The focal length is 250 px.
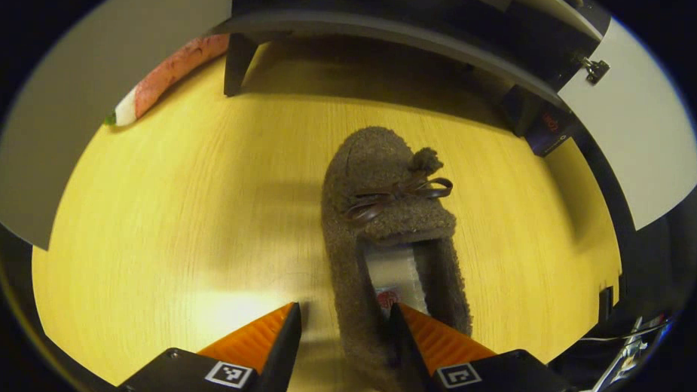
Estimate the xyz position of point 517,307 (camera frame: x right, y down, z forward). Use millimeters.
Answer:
(185, 133, 188)

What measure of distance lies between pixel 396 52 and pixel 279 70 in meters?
0.24

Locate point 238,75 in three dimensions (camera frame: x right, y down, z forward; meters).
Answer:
(-0.128, -0.164, 0.230)

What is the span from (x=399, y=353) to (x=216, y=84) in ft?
1.21

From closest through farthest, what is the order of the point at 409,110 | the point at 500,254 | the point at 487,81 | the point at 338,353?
the point at 338,353, the point at 500,254, the point at 409,110, the point at 487,81

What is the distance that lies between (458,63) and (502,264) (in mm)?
497

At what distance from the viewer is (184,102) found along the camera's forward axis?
0.23 meters

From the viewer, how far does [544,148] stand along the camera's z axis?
31.5 cm

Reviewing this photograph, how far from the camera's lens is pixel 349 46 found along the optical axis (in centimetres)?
36.3

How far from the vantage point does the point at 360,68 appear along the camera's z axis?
32.4cm

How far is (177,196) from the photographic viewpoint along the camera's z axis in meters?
0.18

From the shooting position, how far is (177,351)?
0.190ft

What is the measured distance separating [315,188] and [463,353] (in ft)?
0.58

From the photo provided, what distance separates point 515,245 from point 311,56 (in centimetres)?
41.1

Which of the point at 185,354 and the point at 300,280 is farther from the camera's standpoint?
the point at 300,280

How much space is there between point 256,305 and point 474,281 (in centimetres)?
19.3

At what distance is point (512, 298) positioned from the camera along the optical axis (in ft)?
0.63

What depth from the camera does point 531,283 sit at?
206 millimetres

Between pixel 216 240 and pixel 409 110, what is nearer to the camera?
pixel 216 240

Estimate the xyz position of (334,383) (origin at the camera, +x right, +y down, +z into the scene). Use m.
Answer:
(-0.010, 0.160, 0.130)

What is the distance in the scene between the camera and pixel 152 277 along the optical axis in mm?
137

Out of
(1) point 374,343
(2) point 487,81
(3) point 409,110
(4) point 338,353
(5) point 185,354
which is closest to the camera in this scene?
(5) point 185,354

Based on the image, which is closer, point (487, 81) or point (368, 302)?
point (368, 302)
